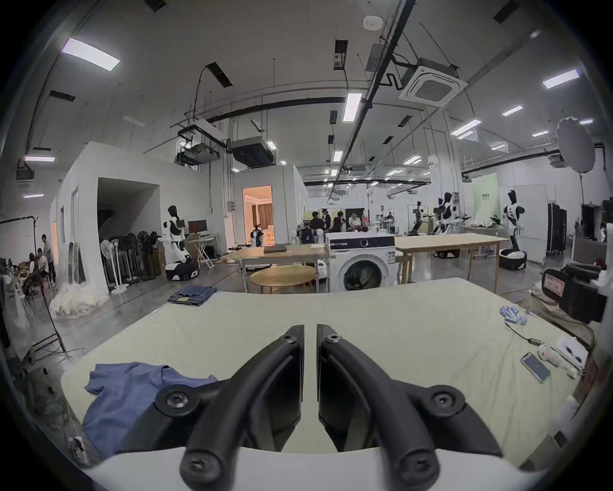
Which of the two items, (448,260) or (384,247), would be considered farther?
(448,260)

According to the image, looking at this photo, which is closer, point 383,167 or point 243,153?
point 243,153

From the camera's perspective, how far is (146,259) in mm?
3317

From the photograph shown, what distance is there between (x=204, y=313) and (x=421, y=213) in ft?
23.021

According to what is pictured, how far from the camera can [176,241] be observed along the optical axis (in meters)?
3.075

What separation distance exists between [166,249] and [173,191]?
1.667 m

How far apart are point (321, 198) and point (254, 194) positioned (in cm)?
309.7

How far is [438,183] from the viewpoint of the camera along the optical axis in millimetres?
5167

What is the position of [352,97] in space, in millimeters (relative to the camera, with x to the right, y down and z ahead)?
(891, -2883, 2680)

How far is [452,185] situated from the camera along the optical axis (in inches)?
192.30

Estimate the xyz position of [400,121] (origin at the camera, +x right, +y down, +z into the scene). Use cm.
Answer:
(402.9, -533.5, 594.3)

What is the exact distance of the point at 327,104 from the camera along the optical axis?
204.53 inches

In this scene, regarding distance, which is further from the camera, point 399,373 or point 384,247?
point 384,247

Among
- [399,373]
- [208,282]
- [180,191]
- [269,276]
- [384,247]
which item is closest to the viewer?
[399,373]

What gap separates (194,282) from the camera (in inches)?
121.05

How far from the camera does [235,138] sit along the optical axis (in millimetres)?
5460

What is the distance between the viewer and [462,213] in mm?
4771

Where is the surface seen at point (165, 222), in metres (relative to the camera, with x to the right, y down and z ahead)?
(-2.758, -0.455, 2.839)

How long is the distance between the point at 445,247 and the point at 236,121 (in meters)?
6.987

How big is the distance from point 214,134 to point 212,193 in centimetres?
240.0

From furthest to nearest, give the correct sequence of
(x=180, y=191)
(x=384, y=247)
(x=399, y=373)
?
1. (x=180, y=191)
2. (x=384, y=247)
3. (x=399, y=373)

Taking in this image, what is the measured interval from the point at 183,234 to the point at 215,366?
3747mm

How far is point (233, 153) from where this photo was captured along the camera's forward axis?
4752mm
